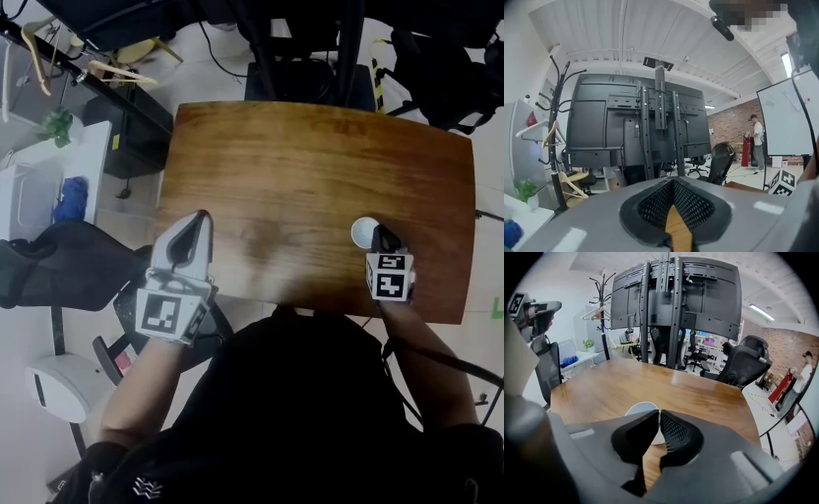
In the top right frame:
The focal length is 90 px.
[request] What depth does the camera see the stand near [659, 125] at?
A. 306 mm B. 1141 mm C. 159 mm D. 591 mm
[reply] D
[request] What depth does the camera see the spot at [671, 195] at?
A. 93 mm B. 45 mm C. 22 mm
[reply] A
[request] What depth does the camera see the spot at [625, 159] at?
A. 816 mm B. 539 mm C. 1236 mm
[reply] B
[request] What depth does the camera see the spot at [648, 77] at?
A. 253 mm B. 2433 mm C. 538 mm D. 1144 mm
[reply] B
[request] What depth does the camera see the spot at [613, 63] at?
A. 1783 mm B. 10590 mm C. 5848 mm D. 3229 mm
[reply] A
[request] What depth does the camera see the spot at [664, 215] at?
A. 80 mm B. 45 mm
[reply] A
